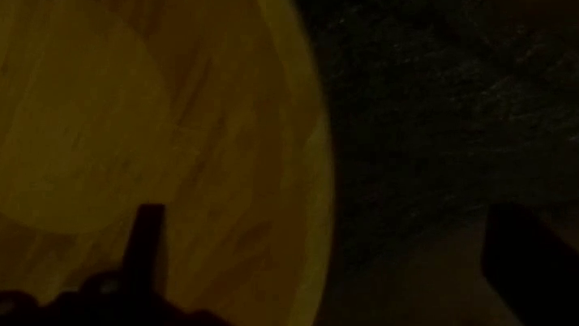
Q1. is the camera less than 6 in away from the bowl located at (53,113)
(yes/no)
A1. No.

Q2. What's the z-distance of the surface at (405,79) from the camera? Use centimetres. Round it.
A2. About 30 cm from the camera.

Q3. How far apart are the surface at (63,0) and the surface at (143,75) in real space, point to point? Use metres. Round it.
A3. roughly 0.06 m

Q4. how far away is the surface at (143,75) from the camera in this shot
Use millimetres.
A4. 302 mm from the camera.

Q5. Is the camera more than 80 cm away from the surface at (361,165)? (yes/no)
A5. No.

